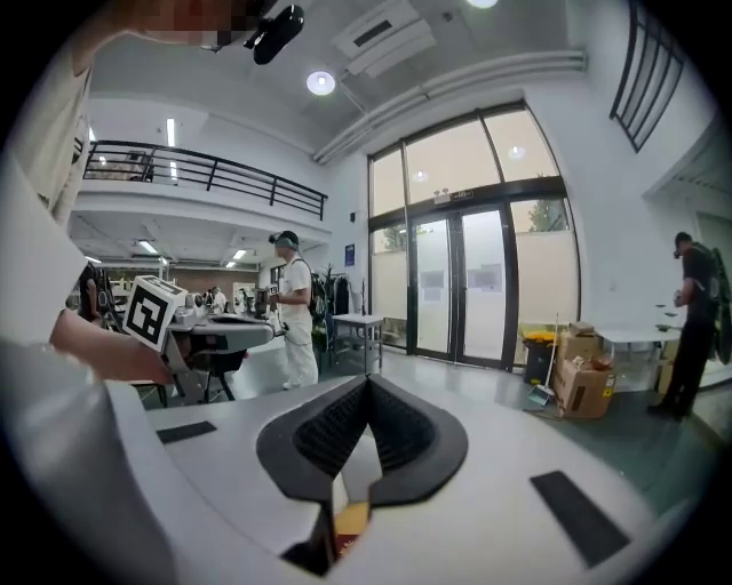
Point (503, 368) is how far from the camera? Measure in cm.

205.7cm

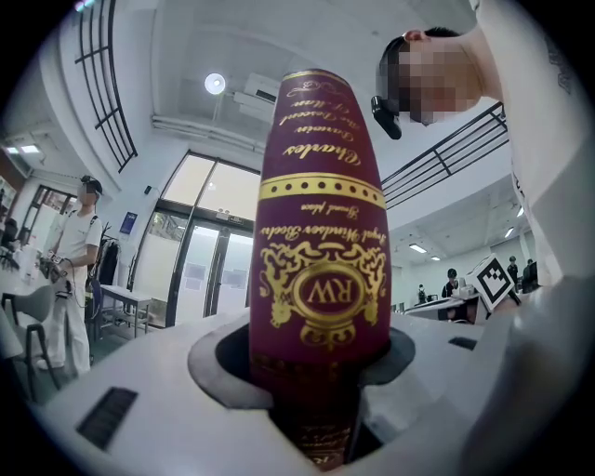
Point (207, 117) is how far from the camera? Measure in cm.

322.0cm

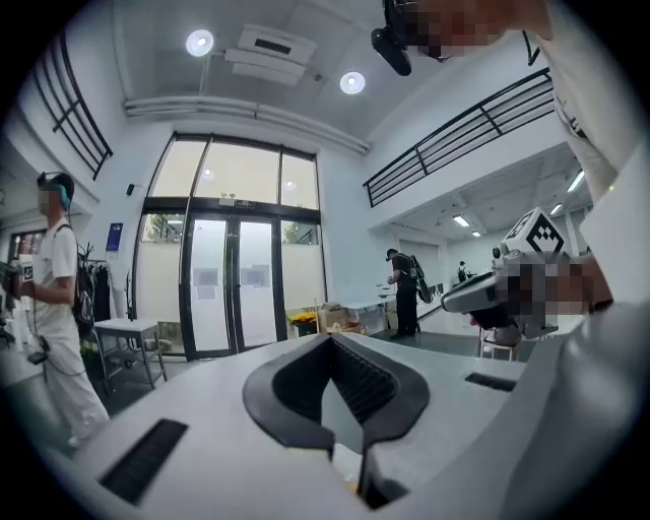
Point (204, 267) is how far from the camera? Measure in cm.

220.3cm

